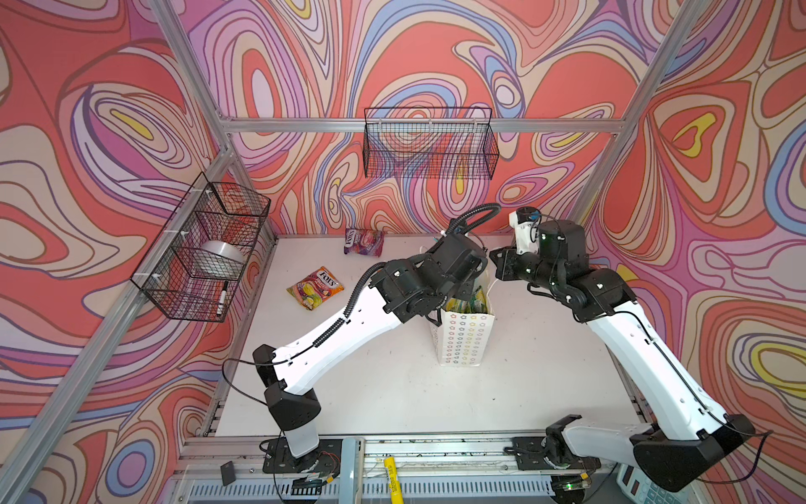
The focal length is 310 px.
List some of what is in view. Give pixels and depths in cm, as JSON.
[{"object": "purple Fox's candy bag", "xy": [372, 244], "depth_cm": 117.5}]
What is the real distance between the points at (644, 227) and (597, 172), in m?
0.275
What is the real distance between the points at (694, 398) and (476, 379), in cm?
52.9
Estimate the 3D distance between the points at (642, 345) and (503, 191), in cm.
81.1
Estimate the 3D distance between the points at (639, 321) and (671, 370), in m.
0.073
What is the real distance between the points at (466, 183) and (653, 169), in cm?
53.5
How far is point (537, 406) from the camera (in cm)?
83.6
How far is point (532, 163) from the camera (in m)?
1.055
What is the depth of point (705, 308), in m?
0.683
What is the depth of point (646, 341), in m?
0.431
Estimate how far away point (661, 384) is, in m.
0.407
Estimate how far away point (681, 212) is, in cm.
74.8
